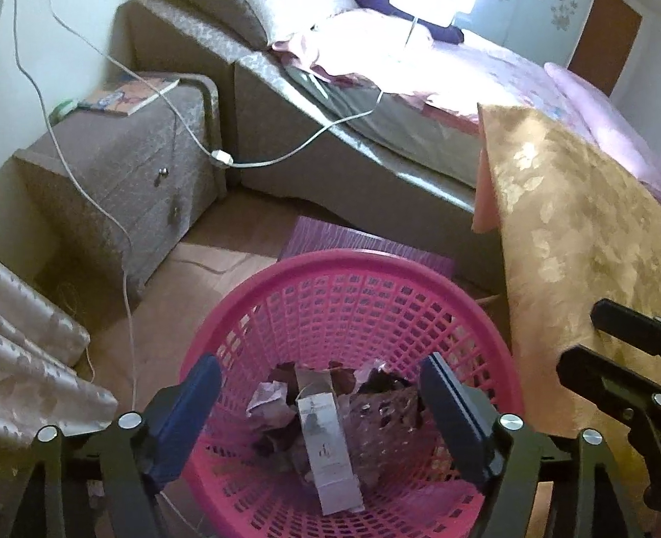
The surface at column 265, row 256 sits 874 mm from the camera.
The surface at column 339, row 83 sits 690 mm from the camera.
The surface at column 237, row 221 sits 931 mm from the camera.
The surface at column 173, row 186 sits 707 mm from the camera.
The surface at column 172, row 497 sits 485 mm from the camera.
